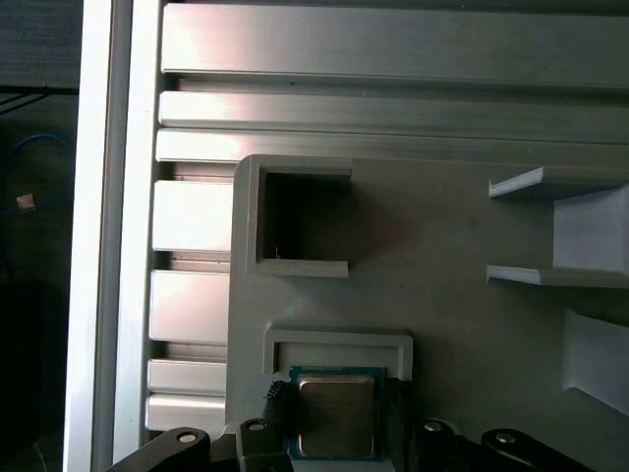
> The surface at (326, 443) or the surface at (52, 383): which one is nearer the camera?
The surface at (326, 443)
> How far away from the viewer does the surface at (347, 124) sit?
Approximately 17.3cm
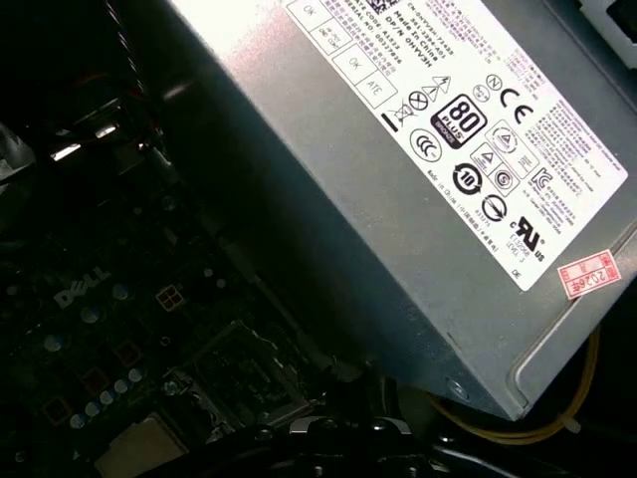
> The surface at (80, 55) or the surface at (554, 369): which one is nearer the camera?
The surface at (554, 369)
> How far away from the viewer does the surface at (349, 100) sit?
Approximately 8.0cm
